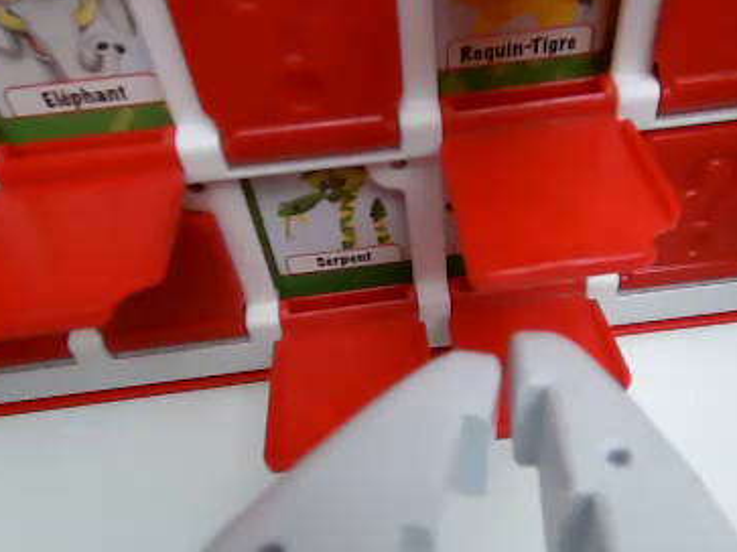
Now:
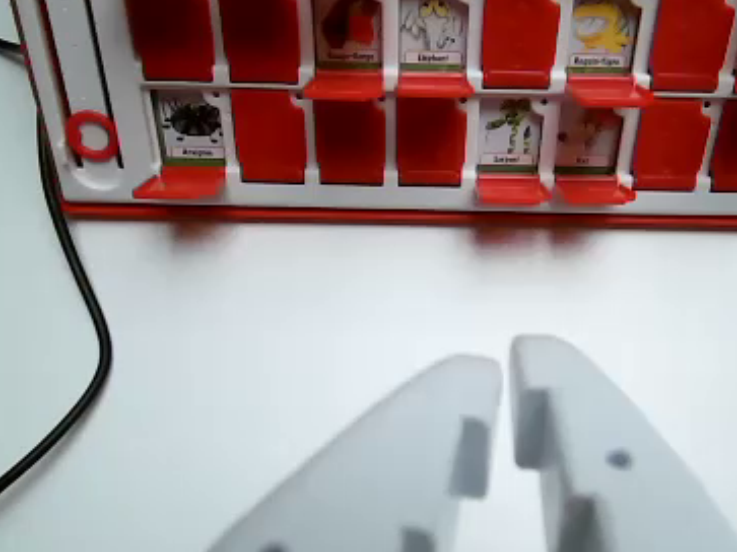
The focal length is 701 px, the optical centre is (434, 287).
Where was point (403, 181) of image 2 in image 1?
[118, 350]
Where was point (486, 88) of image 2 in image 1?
[238, 166]
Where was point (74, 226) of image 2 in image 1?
out of view
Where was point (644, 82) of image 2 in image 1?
[643, 99]
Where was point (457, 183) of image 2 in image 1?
[241, 334]
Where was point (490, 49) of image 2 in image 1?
[214, 77]
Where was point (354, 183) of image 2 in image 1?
[10, 368]
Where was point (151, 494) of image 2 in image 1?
out of view
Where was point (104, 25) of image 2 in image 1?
out of view
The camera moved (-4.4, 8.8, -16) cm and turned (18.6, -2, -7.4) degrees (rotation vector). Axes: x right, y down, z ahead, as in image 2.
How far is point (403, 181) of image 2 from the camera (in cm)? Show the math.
Match in image 1: (118, 350)
Lens distortion: small
With the camera's turn undone = (118, 350) rotated by (-18.6, 2, 7.4) degrees = (103, 547)
Disparity in y = 547 - 181 = 366 px
Pixels from centre = 547 - 287 = 260 px
Depth = (focal length · move down - pixels from centre · move ahead) / disparity = (701 · 8.8 - 260 · (-16)) / 366 = (6168.8 - (-4160)) / 366 = 10328.8 / 366 = 28.2 cm
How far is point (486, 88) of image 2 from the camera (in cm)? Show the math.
Match in image 1: (238, 166)
Lens distortion: small
With the camera's turn undone = (238, 166) rotated by (-18.6, 2, 7.4) degrees = (268, 373)
Disparity in y = 373 - 88 = 285 px
Pixels from centre = 373 - 287 = 86 px
Depth = (focal length · move down - pixels from centre · move ahead) / disparity = (701 · 8.8 - 86 · (-16)) / 285 = (6168.8 - (-1376)) / 285 = 7544.8 / 285 = 26.5 cm
